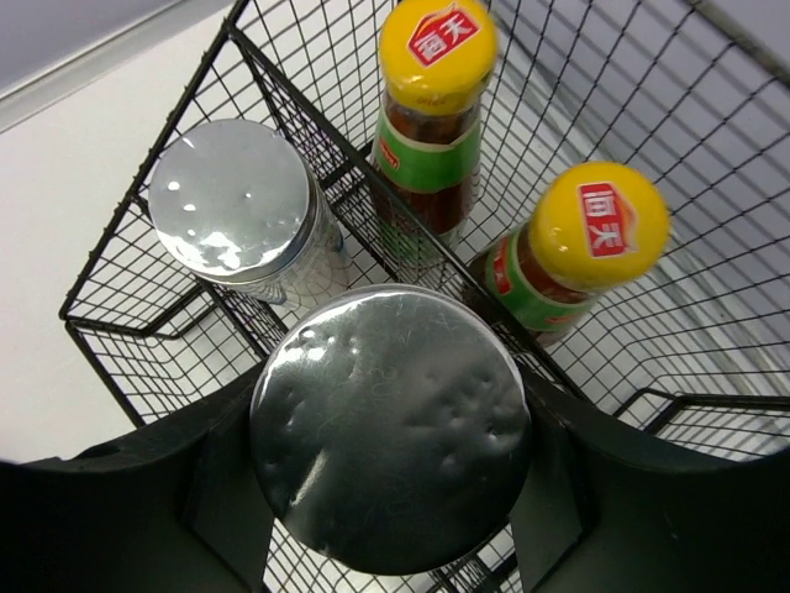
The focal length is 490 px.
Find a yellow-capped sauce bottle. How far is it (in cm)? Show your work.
Position in the image: (596, 231)
Endpoints: (537, 204), (617, 286)
Size in the image = sqrt((617 - 537)^2 + (286 - 204)^2) = 115 px
Real size ≈ 2.8 cm
Distance = focal length * real size / size in the image = 490 * 2.8 / 115 = 11.9 cm
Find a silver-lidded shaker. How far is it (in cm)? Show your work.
Position in the image: (240, 209)
Endpoints: (177, 258), (316, 184)
Size in the image = sqrt((316 - 177)^2 + (258 - 184)^2) = 157 px
Real size ≈ 5.4 cm
Distance = focal length * real size / size in the image = 490 * 5.4 / 157 = 16.9 cm
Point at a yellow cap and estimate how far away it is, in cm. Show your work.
Position in the image: (437, 46)
Endpoints: (380, 57), (495, 57)
Size in the image = 495 - 380 = 115 px
Real size ≈ 3.1 cm
Distance = focal length * real size / size in the image = 490 * 3.1 / 115 = 13.2 cm
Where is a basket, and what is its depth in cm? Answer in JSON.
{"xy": [657, 87], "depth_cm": 32.1}
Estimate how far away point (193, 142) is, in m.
0.169
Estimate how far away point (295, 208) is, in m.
0.165
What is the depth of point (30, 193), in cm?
37.4
